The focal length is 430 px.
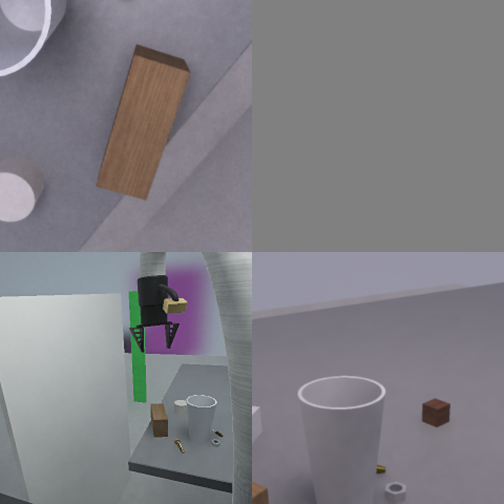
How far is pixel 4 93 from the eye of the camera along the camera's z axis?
0.358 m

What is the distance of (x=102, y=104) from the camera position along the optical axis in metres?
0.357

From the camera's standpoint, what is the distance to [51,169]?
1.237 ft

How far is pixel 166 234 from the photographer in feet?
3.934

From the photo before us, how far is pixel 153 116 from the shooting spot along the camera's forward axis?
0.299 metres

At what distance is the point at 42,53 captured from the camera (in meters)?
0.347
